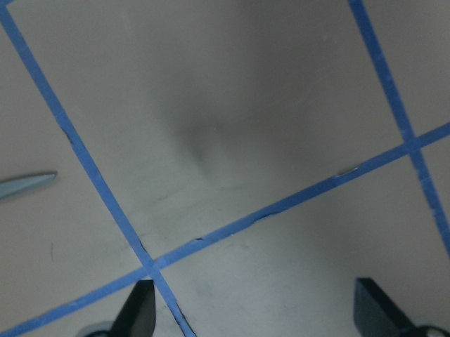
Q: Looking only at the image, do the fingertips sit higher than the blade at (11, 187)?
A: no
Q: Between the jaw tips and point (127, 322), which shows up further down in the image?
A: point (127, 322)
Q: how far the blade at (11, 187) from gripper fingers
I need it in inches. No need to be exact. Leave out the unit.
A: 8
